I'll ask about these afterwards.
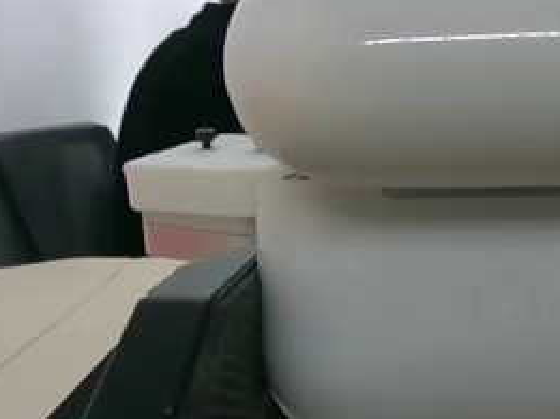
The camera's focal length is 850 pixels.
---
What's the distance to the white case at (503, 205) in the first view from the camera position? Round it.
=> 8 cm
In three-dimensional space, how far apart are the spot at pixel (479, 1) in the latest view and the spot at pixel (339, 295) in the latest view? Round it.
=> 3 cm
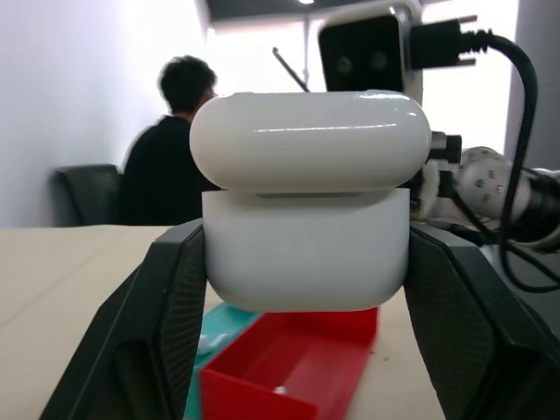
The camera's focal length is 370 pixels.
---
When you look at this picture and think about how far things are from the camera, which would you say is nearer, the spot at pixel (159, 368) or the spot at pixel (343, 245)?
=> the spot at pixel (159, 368)
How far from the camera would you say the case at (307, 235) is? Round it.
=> 8 cm
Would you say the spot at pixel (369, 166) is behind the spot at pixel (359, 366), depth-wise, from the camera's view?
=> no
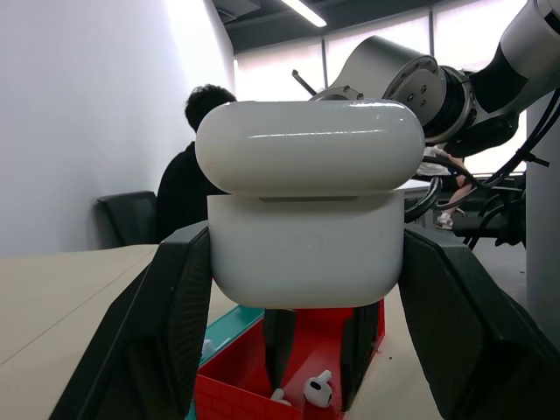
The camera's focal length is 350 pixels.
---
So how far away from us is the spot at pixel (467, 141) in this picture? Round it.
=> 32 cm
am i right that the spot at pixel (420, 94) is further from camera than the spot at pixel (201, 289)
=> yes
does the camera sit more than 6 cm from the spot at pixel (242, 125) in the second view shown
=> yes
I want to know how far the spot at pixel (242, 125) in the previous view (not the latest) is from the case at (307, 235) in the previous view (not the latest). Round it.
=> 3 cm
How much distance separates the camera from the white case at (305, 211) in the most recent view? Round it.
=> 9 cm
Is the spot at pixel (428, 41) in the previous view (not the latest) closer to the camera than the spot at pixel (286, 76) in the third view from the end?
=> no
